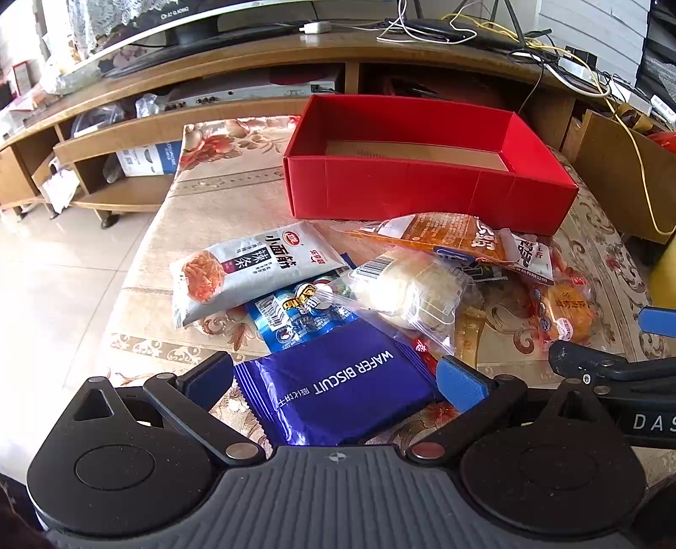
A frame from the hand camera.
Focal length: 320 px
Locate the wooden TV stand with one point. (254, 63)
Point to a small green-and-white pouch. I can't see the small green-and-white pouch here.
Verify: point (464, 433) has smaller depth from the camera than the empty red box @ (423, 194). yes
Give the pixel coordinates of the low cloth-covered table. (220, 186)
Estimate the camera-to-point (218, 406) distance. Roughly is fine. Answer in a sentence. The depth of point (218, 406) is 8 in.
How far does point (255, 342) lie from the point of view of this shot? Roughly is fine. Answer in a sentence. Point (255, 342) sits 9 in from the camera.
